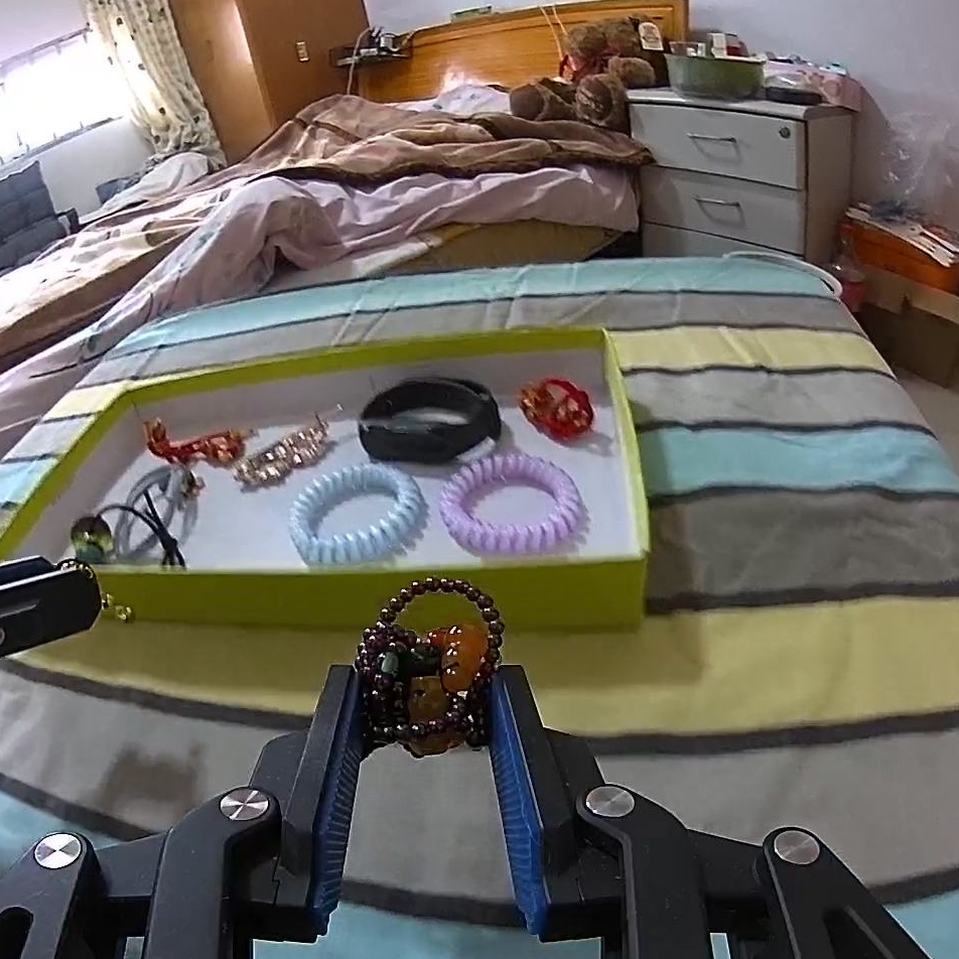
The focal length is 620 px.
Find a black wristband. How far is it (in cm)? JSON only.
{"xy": [393, 438], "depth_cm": 26.9}
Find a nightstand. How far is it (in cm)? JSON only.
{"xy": [745, 174], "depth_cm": 93.2}
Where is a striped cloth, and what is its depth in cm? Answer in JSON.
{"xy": [835, 665], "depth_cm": 15.9}
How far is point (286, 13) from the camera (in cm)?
176.0
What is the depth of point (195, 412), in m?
0.34
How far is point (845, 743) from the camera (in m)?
0.14
